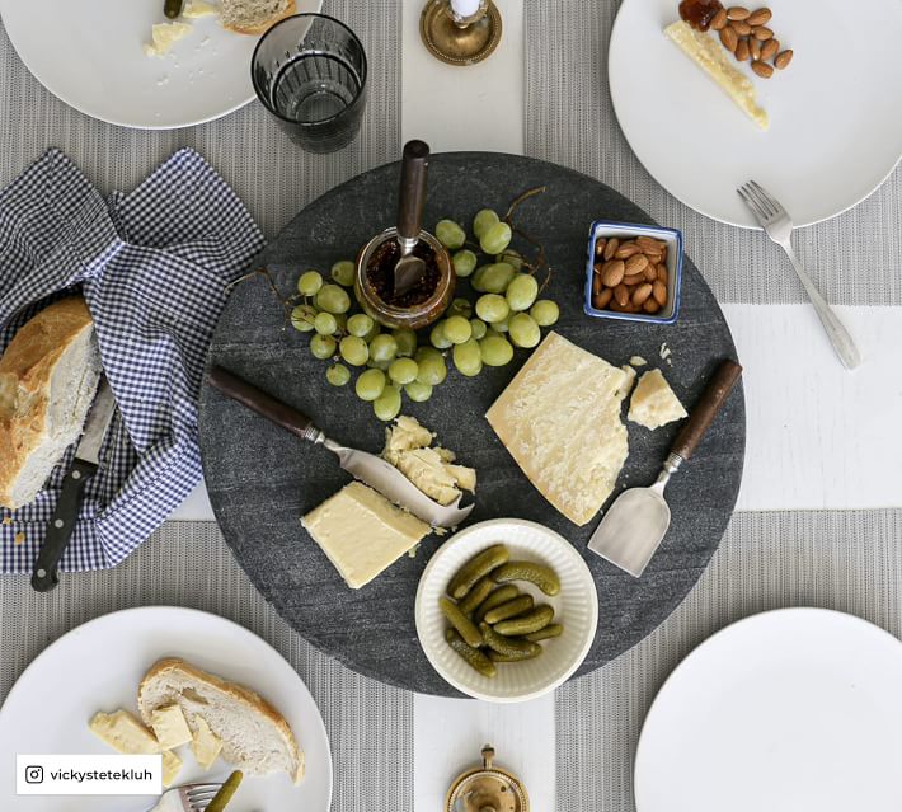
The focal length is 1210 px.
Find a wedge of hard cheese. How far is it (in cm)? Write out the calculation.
Location: (567, 425)
Edge pixels: (549, 333), (582, 524)
Size in the image = √((582 - 549)² + (524 - 333)²) = 194 px
Real size ≈ 15.1 cm
Distance from the camera = focal length × real size / size in the image = 1210 × 15.1 / 194 = 94.2 cm
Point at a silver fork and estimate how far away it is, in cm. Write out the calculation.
Location: (781, 238)
Edge pixels: (750, 181), (855, 366)
Size in the image = √((855 - 750)² + (366 - 181)²) = 213 px
Real size ≈ 18.0 cm
Distance from the camera = focal length × real size / size in the image = 1210 × 18.0 / 213 = 102.3 cm
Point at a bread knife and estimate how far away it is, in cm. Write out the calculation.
Location: (73, 489)
Edge pixels: (40, 591), (108, 383)
Size in the image = √((108 - 40)² + (591 - 383)²) = 219 px
Real size ≈ 18.1 cm
Distance from the camera = focal length × real size / size in the image = 1210 × 18.1 / 219 = 100.0 cm
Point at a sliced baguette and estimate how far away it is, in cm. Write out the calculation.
Location: (224, 717)
Edge pixels: (148, 671), (302, 764)
Size in the image = √((302 - 148)² + (764 - 671)²) = 180 px
Real size ≈ 15.0 cm
Distance from the camera = focal length × real size / size in the image = 1210 × 15.0 / 180 = 100.8 cm
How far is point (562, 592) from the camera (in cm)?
94.6
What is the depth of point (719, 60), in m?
1.03
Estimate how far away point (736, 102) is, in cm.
103.3
